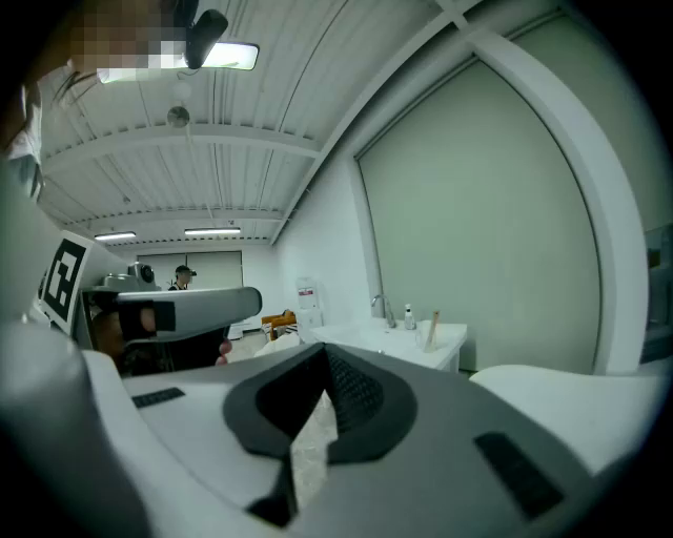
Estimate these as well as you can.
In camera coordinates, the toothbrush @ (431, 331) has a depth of 0.59 m.
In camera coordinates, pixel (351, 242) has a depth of 1.50 m.
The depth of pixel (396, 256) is 1.24 m.
